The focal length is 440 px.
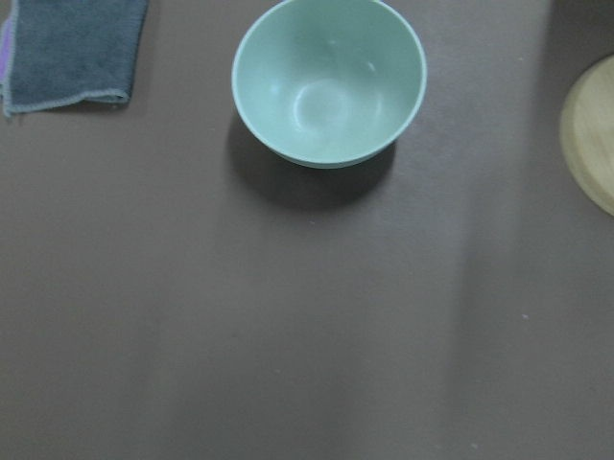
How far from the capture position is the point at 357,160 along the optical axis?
31.3cm

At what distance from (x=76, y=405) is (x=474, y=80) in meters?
0.395

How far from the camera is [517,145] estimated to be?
0.347m

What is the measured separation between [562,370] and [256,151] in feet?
0.907

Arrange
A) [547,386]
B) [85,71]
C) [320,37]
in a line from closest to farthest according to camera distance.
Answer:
1. [547,386]
2. [320,37]
3. [85,71]

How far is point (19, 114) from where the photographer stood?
377mm

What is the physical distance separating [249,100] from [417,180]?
0.141 m

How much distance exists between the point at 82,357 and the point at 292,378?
15.6 centimetres

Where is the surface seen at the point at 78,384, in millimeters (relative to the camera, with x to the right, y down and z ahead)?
(-168, 114, 323)

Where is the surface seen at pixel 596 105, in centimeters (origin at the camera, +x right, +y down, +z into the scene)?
(22.0, -9.4, 33.8)

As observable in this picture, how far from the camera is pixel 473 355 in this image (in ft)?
1.032

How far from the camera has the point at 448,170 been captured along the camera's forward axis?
34.5 cm

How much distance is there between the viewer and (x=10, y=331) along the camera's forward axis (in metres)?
0.335

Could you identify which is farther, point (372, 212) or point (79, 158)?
point (79, 158)

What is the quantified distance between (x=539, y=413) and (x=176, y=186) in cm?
31.4

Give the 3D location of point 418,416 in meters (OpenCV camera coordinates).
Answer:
(0.077, 0.130, 0.308)

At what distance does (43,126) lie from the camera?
0.373 metres

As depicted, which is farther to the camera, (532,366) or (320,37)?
(320,37)

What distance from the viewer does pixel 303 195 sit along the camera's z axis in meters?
0.347

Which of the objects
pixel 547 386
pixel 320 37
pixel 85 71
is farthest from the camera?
pixel 85 71

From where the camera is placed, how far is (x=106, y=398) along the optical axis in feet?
1.051

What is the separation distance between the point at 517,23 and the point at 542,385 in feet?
0.947
